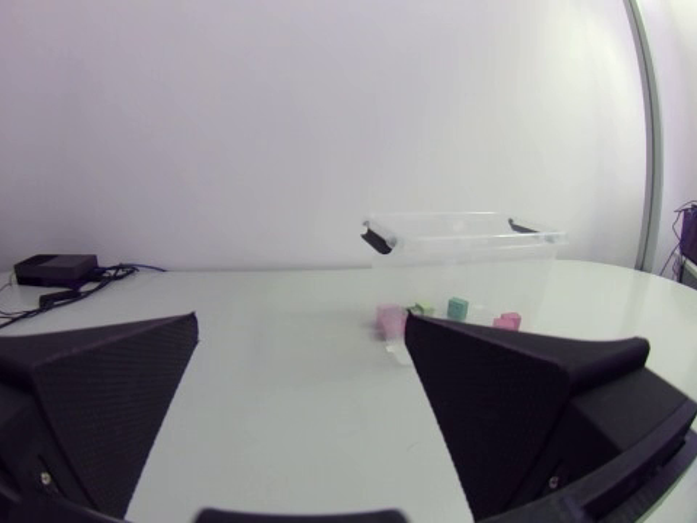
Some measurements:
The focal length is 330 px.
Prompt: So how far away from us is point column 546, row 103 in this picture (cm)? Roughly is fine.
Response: 79cm

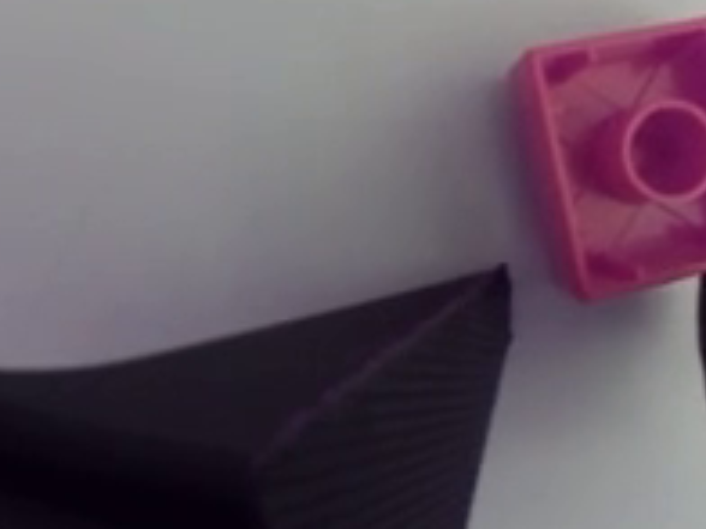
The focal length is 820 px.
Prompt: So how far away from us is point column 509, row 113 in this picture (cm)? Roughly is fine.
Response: 12cm

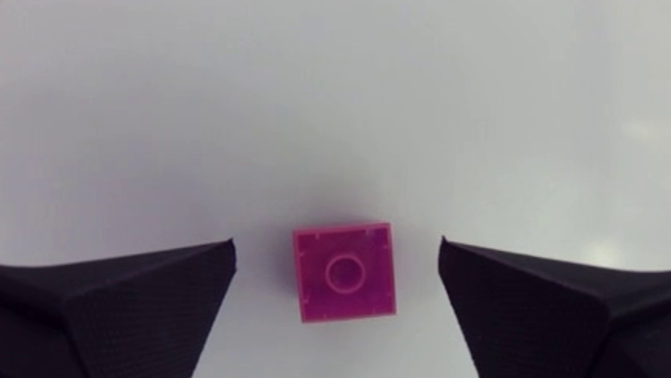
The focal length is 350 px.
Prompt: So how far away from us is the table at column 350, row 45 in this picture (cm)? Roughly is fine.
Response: 14cm

